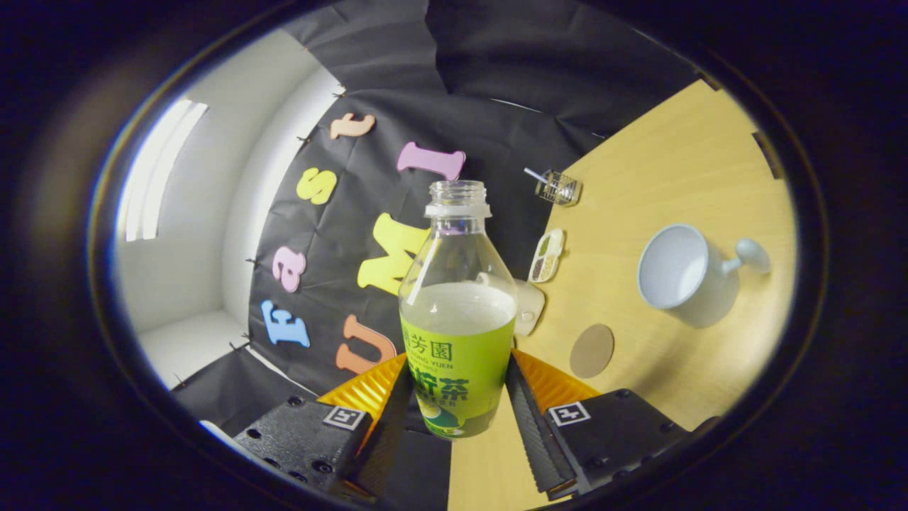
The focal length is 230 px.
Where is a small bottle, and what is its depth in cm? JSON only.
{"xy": [458, 304], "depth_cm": 9.2}
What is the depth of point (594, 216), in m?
0.46
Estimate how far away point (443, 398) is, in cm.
9.9
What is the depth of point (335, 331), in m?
0.87
